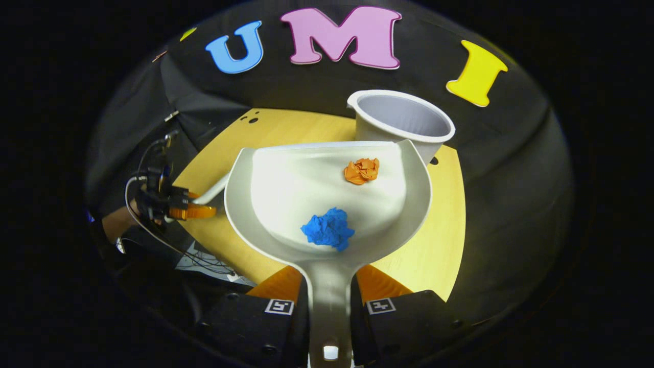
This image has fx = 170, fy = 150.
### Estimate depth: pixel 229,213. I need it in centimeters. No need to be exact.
approx. 12 centimeters

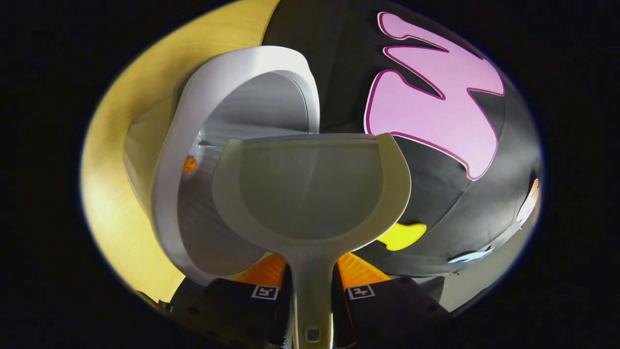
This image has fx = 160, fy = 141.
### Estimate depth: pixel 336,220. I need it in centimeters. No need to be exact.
approx. 15 centimeters

